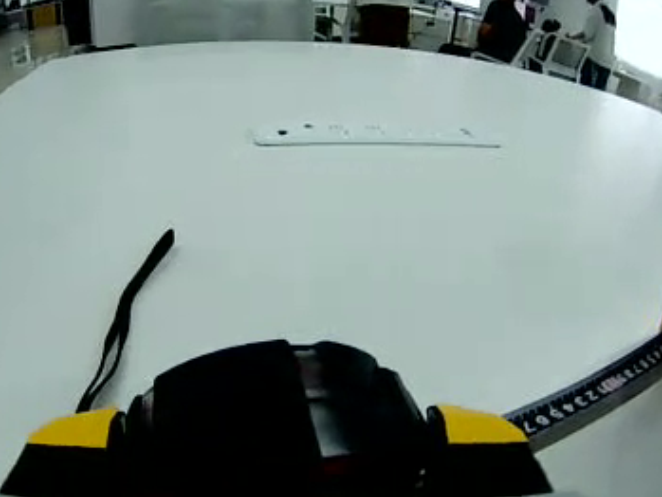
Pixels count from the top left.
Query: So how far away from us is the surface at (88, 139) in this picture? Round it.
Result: ~0.36 meters
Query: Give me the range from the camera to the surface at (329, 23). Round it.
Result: ~3.05 meters
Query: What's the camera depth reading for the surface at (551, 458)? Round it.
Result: ~0.15 meters
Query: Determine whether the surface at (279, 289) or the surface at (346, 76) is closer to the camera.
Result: The surface at (279, 289)
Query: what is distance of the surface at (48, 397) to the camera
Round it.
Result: ~0.15 meters
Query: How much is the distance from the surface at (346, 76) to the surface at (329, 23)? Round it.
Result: ~2.92 meters
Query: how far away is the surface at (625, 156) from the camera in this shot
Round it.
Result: ~0.55 meters
